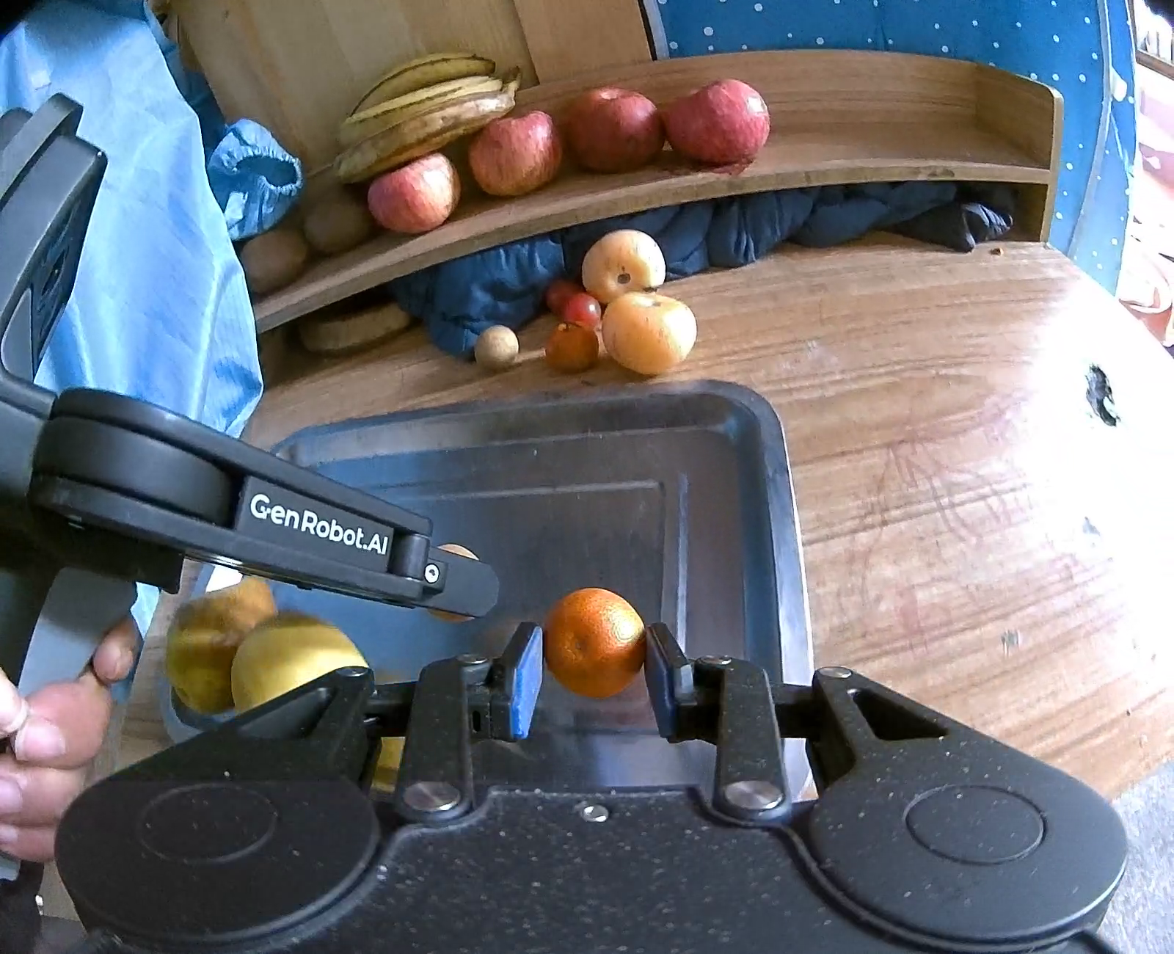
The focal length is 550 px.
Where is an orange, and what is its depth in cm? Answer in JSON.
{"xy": [595, 641], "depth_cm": 13.7}
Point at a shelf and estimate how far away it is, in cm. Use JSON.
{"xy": [844, 172], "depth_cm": 27.9}
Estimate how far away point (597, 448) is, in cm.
26.0
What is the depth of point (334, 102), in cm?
31.3
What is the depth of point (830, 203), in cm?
31.2
